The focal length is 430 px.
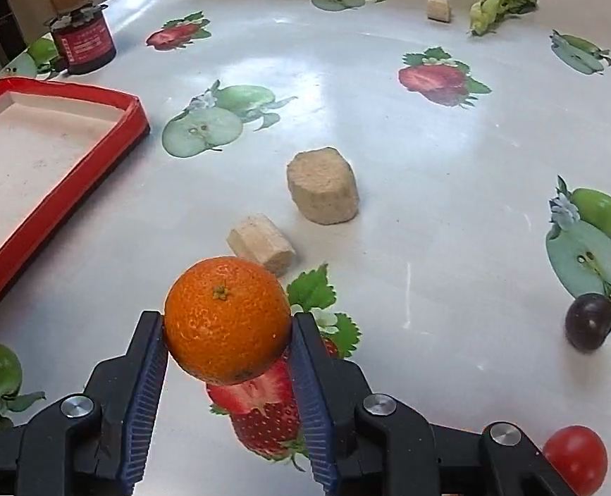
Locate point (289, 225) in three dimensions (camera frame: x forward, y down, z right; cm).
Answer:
(23.8, -1.2, -0.9)

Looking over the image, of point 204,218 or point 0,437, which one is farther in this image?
point 204,218

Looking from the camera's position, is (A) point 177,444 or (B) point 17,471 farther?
(A) point 177,444

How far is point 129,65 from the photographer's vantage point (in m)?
0.370

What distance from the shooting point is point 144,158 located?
27.9 centimetres

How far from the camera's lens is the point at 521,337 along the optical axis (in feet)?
0.624

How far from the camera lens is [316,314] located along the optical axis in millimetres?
204

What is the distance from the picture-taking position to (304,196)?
0.222m

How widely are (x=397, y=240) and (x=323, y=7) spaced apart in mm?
317

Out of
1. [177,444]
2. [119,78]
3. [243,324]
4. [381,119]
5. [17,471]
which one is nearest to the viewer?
[17,471]

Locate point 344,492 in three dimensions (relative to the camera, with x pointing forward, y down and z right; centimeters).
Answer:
(6.9, 4.4, 0.9)

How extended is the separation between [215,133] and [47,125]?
157mm

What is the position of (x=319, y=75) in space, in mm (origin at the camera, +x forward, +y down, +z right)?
(328, -136, 15)

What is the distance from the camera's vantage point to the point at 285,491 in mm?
156

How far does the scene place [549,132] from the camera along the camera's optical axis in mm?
277

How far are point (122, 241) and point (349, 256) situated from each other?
129 mm

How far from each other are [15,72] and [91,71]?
0.096 meters

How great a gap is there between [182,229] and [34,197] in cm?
12.1

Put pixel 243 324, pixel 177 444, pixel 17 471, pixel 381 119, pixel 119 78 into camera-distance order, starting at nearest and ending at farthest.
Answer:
pixel 17 471 < pixel 243 324 < pixel 177 444 < pixel 381 119 < pixel 119 78

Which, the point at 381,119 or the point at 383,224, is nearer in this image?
the point at 383,224

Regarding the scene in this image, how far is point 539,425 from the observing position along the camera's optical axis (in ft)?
0.537

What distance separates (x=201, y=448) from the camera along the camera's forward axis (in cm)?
16.6

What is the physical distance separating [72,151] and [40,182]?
0.035 m
